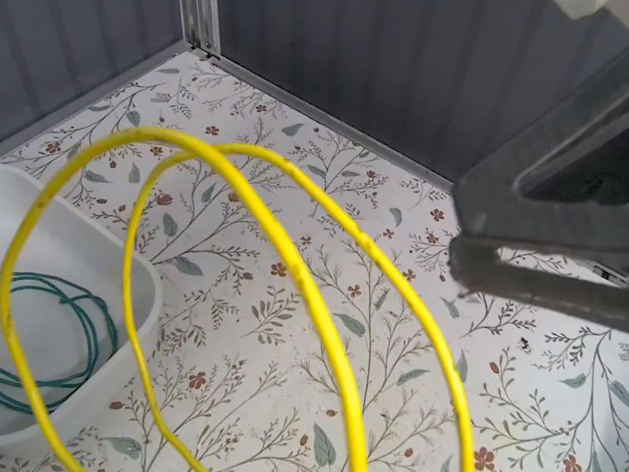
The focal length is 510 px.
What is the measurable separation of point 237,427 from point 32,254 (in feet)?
0.84

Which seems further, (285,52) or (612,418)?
(285,52)

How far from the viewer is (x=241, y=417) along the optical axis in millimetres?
432

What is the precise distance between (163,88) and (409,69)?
32.1 centimetres

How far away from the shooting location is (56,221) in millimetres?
491

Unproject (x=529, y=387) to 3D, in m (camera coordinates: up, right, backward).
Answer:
(-0.132, 0.202, -0.461)

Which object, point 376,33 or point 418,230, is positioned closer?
point 418,230

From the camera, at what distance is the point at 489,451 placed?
0.43 meters

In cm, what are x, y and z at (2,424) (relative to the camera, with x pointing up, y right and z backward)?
(-13.4, -23.7, -41.6)

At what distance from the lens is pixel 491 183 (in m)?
0.12

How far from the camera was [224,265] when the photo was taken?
1.705 feet

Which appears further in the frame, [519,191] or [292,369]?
[292,369]

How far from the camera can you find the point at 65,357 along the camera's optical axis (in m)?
0.45

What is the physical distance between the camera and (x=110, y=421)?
423 millimetres

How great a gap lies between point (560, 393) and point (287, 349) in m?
0.26

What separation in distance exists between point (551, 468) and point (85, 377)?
0.40m

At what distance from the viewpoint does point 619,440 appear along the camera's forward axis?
0.44 m

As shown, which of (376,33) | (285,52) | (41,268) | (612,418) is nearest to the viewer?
(612,418)

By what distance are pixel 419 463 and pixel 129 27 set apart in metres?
0.61

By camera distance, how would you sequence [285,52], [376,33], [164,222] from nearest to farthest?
[164,222] → [376,33] → [285,52]

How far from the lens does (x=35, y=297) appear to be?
0.48 metres

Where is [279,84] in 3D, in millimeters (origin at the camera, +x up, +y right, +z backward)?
(214, -50, -767)

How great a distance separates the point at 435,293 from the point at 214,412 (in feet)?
0.78
